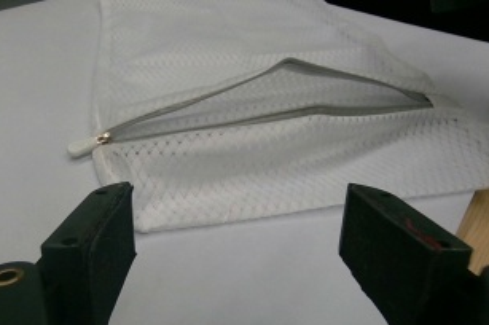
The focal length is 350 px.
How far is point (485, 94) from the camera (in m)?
0.31
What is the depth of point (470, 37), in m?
0.44
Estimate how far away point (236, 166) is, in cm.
22.2
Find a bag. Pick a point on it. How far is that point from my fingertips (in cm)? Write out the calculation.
Where the fingertips would meet: pixel (235, 214), depth ≈ 11.4 cm
Bag: pixel (263, 107), depth ≈ 26.9 cm
Forward = object depth - fingertip depth = 26.9 - 11.4 = 15.5 cm
Right of the fingertips ≈ 3.5 cm
Down from the fingertips ≈ -7.3 cm
Straight-line distance = sqrt(forward^2 + right^2 + down^2) = sqrt(15.5^2 + 3.5^2 + (-7.3)^2) = 17.5 cm
